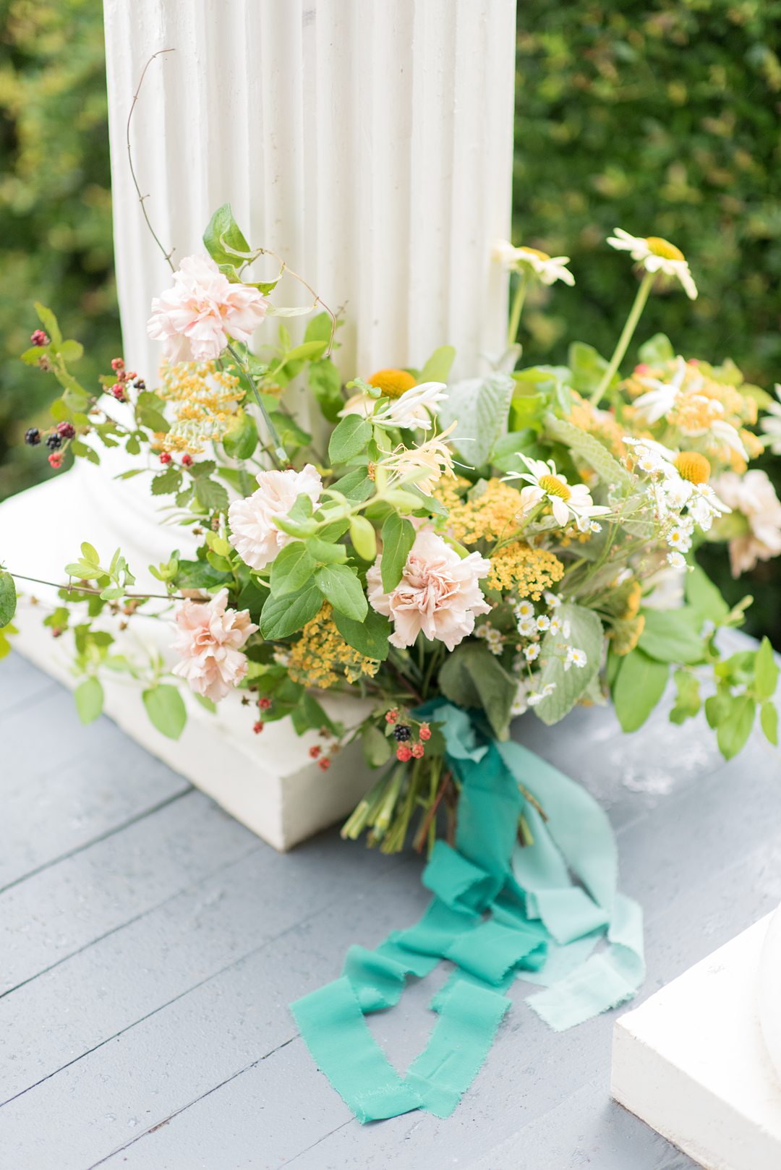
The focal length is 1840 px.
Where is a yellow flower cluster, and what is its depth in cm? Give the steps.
Position in the image: (325, 655)
Edges: (298, 640), (372, 675)
Apparent span = sqrt((372 - 298)^2 + (675 - 640)^2) = 82 px
True span: about 5.0 cm
Depth = focal length * true span / apparent span = 1840 * 5.0 / 82 = 112.2 cm
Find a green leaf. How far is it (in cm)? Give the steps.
Position in the image: (555, 664)
Edges: (549, 723), (586, 609)
Apparent span = sqrt((586 - 549)^2 + (723 - 609)^2) = 120 px
True span: about 7.4 cm
Depth = focal length * true span / apparent span = 1840 * 7.4 / 120 = 113.5 cm
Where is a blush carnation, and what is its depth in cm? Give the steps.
Position in the image: (431, 594)
Edges: (377, 612), (489, 568)
Apparent span = sqrt((489 - 377)^2 + (612 - 568)^2) = 120 px
True span: about 6.9 cm
Depth = focal length * true span / apparent span = 1840 * 6.9 / 120 = 105.8 cm
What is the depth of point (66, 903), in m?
1.229
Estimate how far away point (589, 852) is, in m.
1.251
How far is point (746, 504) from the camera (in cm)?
130.8
